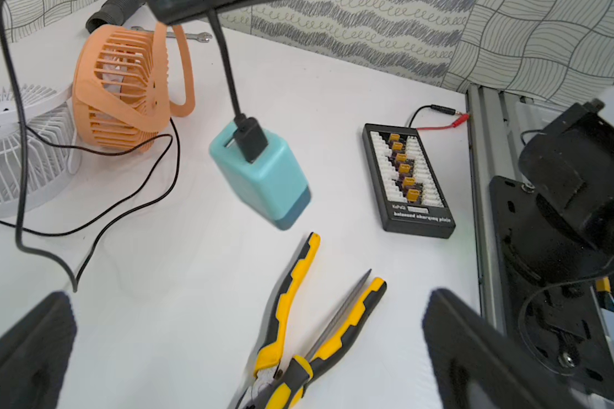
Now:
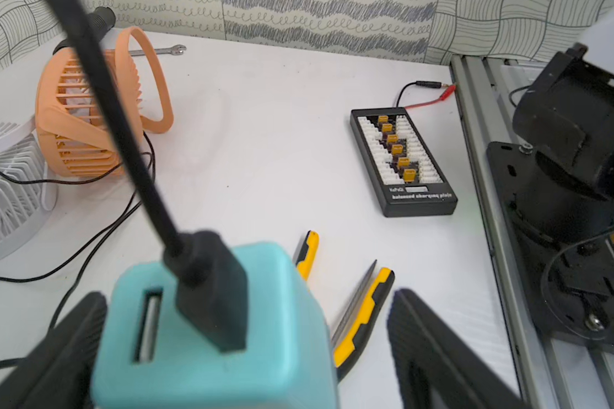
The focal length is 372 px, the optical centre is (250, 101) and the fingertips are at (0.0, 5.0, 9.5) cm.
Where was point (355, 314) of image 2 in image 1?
[346, 315]
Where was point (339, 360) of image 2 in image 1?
[325, 354]
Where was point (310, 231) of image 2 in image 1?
[312, 233]
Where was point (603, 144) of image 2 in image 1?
[597, 194]
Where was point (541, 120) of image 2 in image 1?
[545, 161]
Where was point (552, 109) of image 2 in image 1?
[558, 153]
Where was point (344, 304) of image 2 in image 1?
[337, 304]
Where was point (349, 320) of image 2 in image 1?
[339, 319]
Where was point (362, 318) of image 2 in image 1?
[352, 320]
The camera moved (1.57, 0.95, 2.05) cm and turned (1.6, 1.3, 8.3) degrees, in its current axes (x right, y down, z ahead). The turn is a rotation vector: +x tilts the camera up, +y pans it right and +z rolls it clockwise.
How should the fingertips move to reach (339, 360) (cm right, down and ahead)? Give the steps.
Same point in image 1: (325, 354)
Lens distortion: small, but non-square pixels can throw off triangulation
Depth ≈ 24.7 cm
Right of the camera ≈ 6.0 cm
Down from the camera ≈ 16.2 cm
From the fingertips = (right, down, depth) − fingertips = (6.0, 16.2, 24.7) − (0.0, 5.0, 9.5) = (6.0, 11.2, 15.2) cm
Would closing now pinch that exact spot? no
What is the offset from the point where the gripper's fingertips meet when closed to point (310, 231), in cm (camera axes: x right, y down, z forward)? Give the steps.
Same point in image 1: (312, 233)
Lens distortion: small
Corrected for the turn = (312, 233) rotated by (-1.6, -1.3, -8.3) degrees = (323, 234)
Parallax in x = 323 − 310 = 13 px
Pixels from centre = 323 − 250 = 73 px
Depth = (focal length × move right − pixels from centre × move ahead) / parallax = (372 × 1.57 − 73 × 2.05) / 13 = (584.04 − 149.65) / 13 = 434.39 / 13 = 33.4 cm
Right of the camera ≈ 5.4 cm
Down from the camera ≈ 11.0 cm
From the fingertips = (right, down, depth) − fingertips = (5.4, 11.0, 33.4) − (0.0, 5.0, 9.5) = (5.4, 6.0, 23.9) cm
Would closing now pinch that exact spot? no
